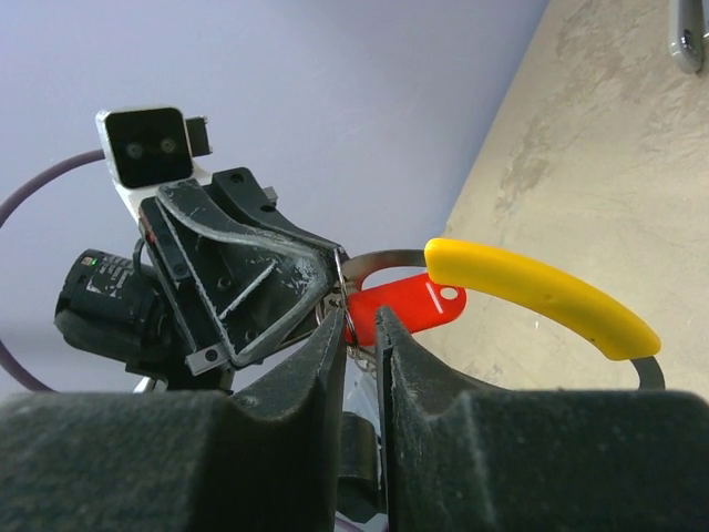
Does the spot at <434, 160> lie farther from the camera than the spot at <517, 385>? Reply YES or NO.

YES

What's the depth to the spot at <194, 467>?

approx. 3.3 centimeters

At what distance from the camera does the spot at <320, 406> appear?

approx. 8.4 centimeters

